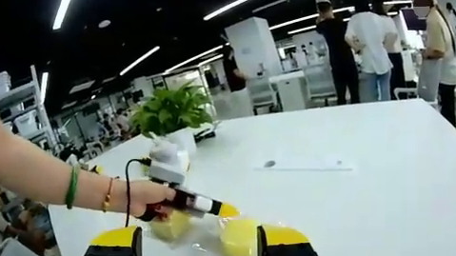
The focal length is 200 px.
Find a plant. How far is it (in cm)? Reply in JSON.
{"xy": [171, 110], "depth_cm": 83.1}
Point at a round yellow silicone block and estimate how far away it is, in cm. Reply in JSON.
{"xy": [239, 234], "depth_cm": 30.4}
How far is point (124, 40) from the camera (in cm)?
383.5
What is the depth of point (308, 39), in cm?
464.9
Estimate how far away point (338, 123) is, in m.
0.66
